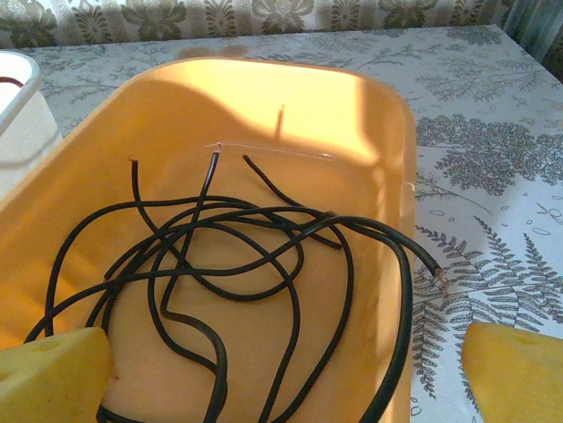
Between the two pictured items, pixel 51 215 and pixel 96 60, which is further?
pixel 96 60

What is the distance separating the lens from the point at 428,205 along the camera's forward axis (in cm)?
22.5

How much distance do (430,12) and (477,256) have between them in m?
0.33

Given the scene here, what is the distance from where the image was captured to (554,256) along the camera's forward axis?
0.652ft

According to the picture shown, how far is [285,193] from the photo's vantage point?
0.23 m

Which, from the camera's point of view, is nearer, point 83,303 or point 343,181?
point 83,303

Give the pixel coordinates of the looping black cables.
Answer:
(406,292)

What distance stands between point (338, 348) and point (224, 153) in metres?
0.15

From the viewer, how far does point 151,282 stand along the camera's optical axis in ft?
0.60

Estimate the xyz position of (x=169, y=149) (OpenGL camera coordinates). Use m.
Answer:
(-0.074, 0.041, -0.237)

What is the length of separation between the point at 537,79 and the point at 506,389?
346mm

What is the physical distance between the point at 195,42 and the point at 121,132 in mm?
232

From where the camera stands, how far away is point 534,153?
256 mm

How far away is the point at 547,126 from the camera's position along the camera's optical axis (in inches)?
10.87

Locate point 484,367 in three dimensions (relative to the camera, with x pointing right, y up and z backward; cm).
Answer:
(4.9, -3.8, -8.5)

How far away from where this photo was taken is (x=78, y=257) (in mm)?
179

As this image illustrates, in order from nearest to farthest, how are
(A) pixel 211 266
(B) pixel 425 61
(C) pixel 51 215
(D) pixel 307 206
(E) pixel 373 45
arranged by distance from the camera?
(C) pixel 51 215 → (A) pixel 211 266 → (D) pixel 307 206 → (B) pixel 425 61 → (E) pixel 373 45

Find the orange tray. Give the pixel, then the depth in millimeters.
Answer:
(289, 72), 218 millimeters

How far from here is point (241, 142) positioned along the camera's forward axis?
253mm
